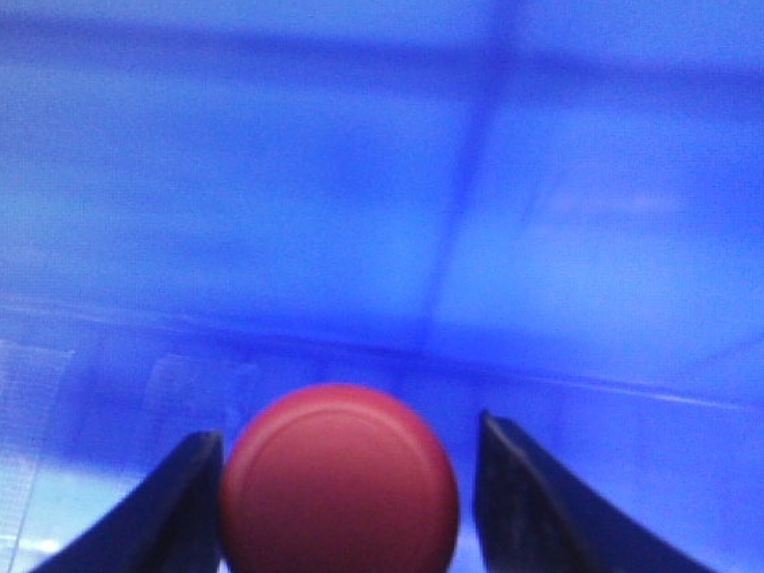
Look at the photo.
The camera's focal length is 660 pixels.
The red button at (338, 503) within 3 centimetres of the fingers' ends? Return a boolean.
True
